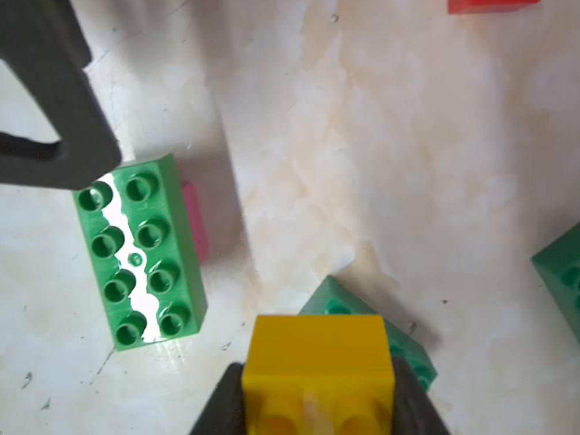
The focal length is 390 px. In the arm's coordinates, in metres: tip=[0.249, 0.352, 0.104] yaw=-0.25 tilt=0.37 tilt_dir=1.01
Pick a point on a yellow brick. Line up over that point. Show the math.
Yellow brick: at (319, 376)
Going straight down, the gripper lands at: (324, 389)
Offset right in the image: about -0.003 m
Offset up in the image: about 0.011 m
Image right, in the arm's axes = (cos(yaw), sin(yaw)) = (cos(-0.25), sin(-0.25)) = (0.969, -0.247)
Image up, in the arm's axes = (-sin(yaw), cos(yaw)) = (0.247, 0.969)
Move = offset right * image right + offset up * image up = -0.003 * (0.969, -0.247) + 0.011 * (0.247, 0.969) = (0.000, 0.011) m
Goal = tip + move = (0.249, 0.352) + (0.000, 0.011) = (0.249, 0.363) m
Length of the move = sqrt(0.000^2 + 0.011^2) = 0.011 m
Lined up before moving (within 0.02 m)? 0.011 < 0.02, so yes
